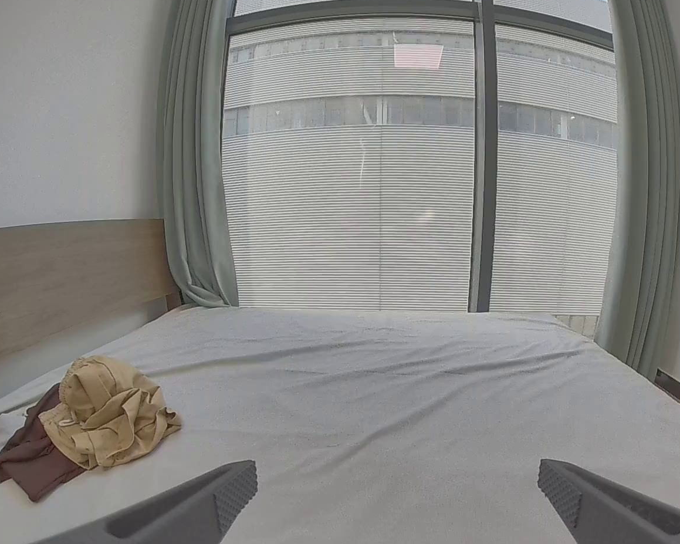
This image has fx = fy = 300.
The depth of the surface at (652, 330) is 1.05 m.
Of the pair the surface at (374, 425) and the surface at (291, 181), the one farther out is the surface at (291, 181).
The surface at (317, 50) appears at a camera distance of 1.53 m.
